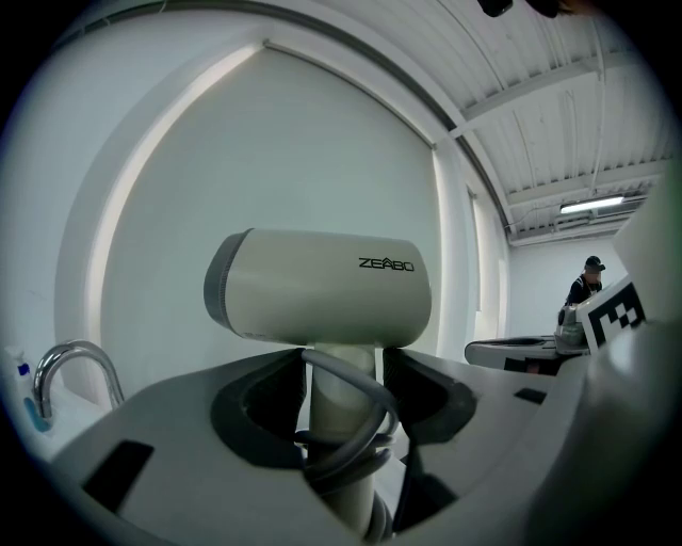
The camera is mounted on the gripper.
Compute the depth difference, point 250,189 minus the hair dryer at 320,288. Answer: 0.323 metres
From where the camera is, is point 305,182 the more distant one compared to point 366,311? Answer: Yes
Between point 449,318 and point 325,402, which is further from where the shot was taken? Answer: Point 449,318
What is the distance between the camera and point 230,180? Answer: 0.362 metres
